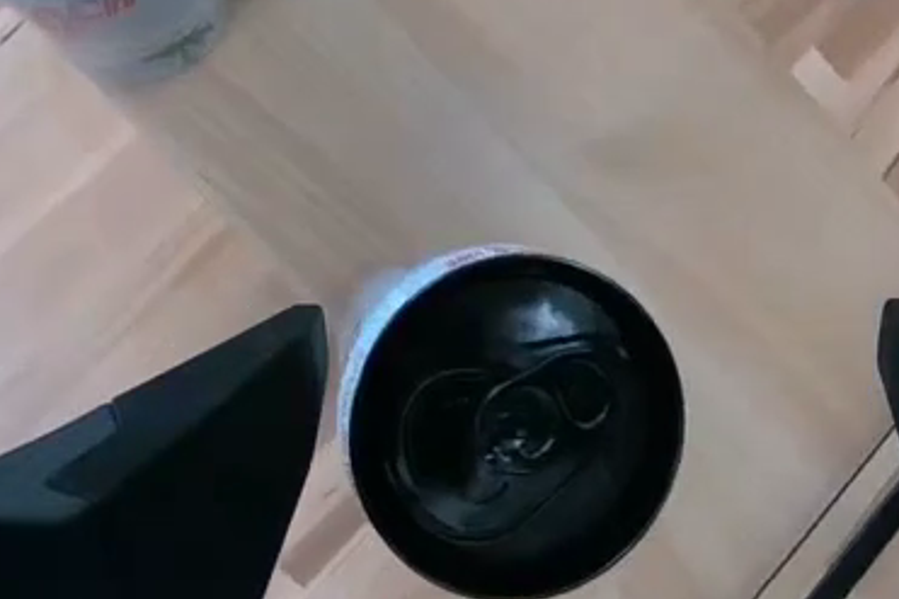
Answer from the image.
fingertip plane to the silver canned beverage @ <512, 425> - 0.8cm
sideways and up-down end effector shift to the silver canned beverage @ <512, 425> - left 1.3cm, down 1.9cm
